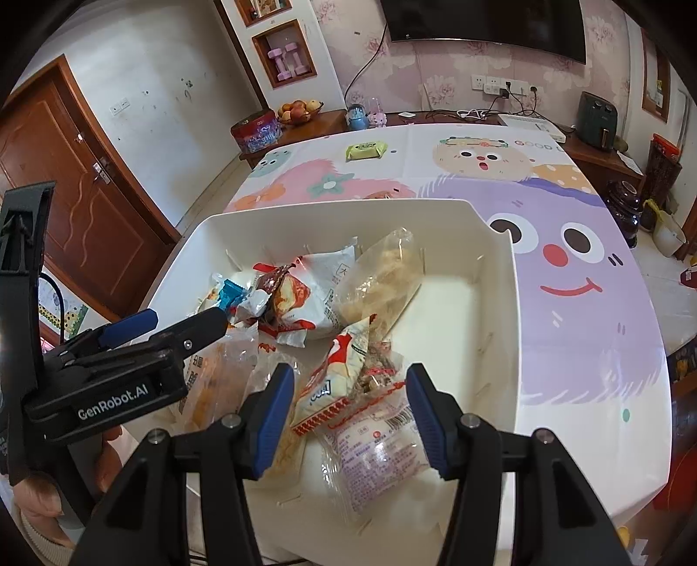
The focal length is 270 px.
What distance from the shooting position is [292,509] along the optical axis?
0.164 meters

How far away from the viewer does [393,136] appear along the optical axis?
453mm

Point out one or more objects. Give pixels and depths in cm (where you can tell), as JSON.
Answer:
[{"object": "bin", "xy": [349, 207], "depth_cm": 21.6}, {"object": "clear printed packet", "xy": [375, 453]}, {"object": "red-and-white packet", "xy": [331, 392], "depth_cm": 14.0}, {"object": "cartoon tablecloth", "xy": [566, 261], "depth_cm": 21.8}, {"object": "brown door", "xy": [87, 218]}]

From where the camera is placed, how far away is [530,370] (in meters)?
0.180

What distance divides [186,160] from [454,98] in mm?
2145

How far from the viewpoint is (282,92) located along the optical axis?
1.160 m

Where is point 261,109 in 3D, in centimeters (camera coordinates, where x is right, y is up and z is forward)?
(-106.6, 229.5, 249.1)

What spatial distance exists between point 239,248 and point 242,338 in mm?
160

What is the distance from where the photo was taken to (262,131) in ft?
3.394

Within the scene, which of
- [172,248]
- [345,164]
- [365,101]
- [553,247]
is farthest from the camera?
[172,248]

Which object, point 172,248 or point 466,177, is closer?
point 466,177

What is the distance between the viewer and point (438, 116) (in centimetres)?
112.9

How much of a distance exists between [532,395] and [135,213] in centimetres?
244.3

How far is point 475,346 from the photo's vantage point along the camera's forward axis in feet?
0.667

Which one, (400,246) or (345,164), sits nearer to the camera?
(400,246)

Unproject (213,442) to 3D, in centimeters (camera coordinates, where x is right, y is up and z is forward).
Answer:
(-4.1, -4.3, 6.4)

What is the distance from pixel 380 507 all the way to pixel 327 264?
0.646 ft

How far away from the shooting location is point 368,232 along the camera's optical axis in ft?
0.763
